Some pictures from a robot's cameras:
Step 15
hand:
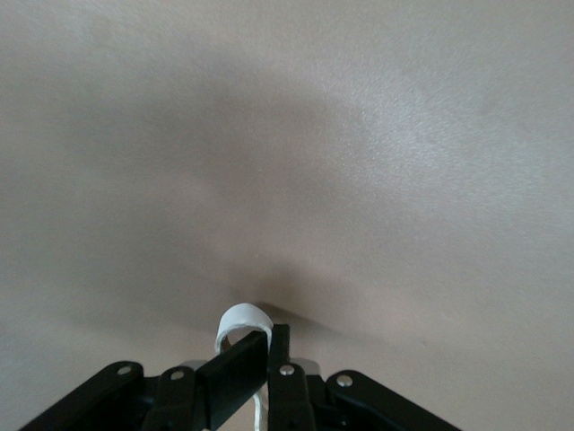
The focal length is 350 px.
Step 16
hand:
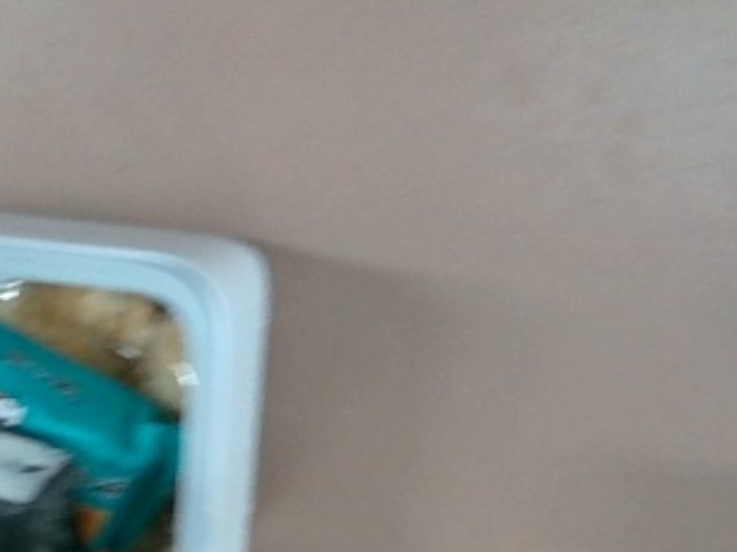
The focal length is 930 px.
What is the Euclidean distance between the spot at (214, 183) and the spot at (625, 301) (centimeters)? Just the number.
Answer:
16.0
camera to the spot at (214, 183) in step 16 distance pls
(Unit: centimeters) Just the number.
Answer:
35.4
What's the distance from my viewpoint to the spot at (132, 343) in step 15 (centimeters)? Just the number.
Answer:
18.0
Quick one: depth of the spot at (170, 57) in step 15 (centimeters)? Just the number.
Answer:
14.3
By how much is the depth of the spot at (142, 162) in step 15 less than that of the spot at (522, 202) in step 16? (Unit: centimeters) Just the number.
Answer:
19.5
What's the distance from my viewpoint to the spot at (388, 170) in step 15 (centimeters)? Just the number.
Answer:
15.0
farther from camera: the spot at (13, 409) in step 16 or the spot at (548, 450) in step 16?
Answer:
spot at (548, 450) in step 16
